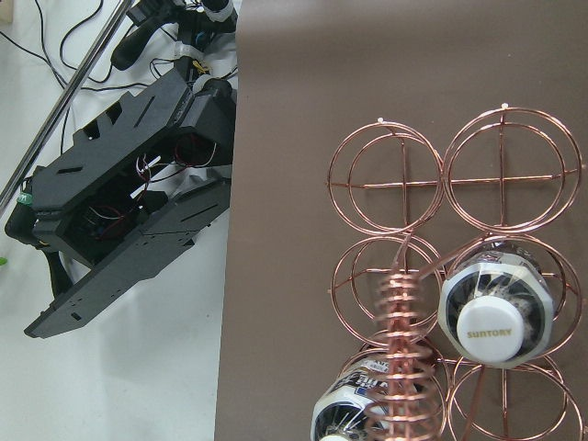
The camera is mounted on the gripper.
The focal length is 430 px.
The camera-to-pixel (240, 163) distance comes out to 50.3 cm.
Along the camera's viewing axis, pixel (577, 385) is 37.9 cm out.
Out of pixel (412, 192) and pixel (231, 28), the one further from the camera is pixel (231, 28).
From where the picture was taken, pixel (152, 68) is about 67.1 cm away.
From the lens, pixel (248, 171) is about 49.9 cm away.
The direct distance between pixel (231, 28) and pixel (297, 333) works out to 42.4 cm.
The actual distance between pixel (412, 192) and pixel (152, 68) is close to 46.9 cm.
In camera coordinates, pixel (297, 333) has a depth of 48.3 cm.
